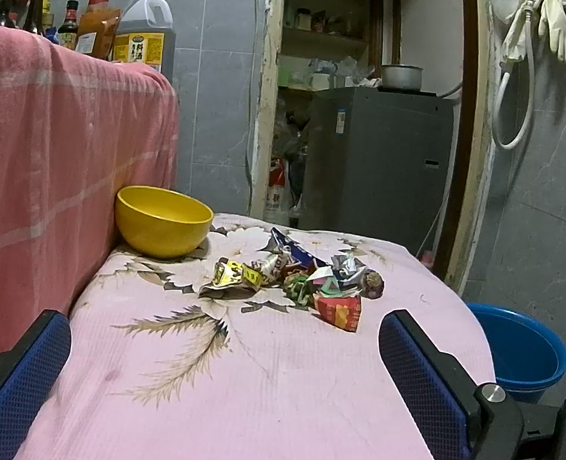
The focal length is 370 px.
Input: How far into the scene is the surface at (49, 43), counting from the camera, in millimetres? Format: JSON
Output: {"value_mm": 187}
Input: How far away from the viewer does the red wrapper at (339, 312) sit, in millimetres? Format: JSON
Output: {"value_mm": 359}
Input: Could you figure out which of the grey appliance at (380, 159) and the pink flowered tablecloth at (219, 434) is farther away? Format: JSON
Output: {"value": "grey appliance"}
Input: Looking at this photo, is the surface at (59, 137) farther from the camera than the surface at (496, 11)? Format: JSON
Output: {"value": false}
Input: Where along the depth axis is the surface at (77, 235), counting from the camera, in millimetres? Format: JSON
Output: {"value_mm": 314}
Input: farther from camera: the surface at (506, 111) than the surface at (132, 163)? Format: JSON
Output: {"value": true}
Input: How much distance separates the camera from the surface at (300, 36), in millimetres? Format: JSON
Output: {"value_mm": 2059}
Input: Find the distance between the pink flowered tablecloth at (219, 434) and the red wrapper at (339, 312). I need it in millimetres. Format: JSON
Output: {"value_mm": 178}
